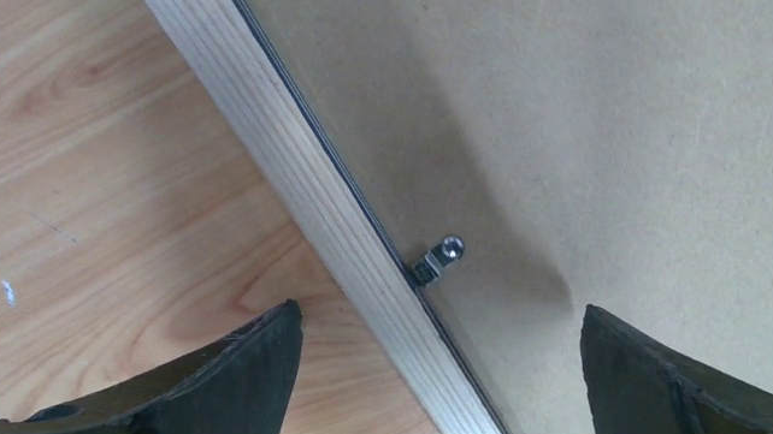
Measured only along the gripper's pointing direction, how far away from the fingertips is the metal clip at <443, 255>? 0.012 meters more.
